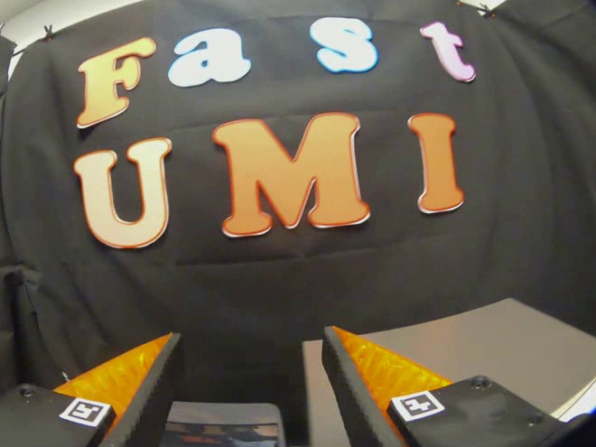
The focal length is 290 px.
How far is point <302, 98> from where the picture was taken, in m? Depth: 0.691 m.
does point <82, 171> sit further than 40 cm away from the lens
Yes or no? yes
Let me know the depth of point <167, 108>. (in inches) Looks like 26.3 in.
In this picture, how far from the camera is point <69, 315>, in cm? The camera is 66.6 cm from point <69, 315>.
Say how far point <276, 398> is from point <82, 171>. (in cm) About 98.8 cm, straight-line.
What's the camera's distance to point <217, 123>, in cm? Depth: 67.9 cm.
